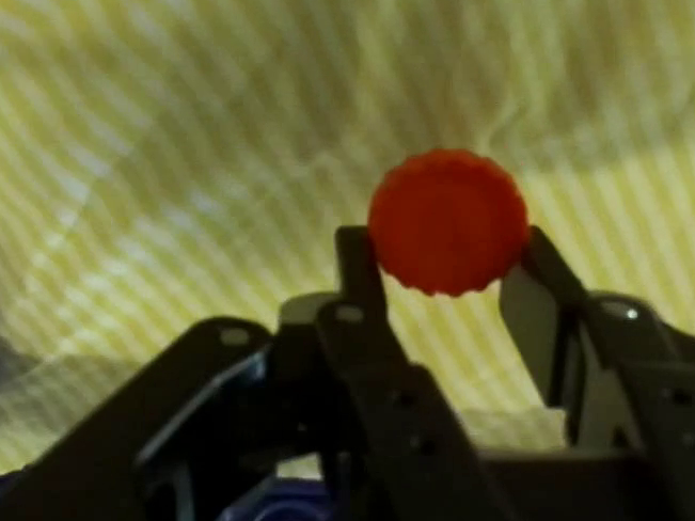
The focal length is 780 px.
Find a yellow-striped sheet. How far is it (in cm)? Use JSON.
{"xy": [92, 15], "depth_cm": 16.1}
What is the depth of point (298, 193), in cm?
19.6
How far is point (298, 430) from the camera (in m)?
0.121
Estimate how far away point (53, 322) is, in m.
0.218
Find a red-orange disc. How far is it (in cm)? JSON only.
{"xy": [448, 209], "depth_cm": 15.0}
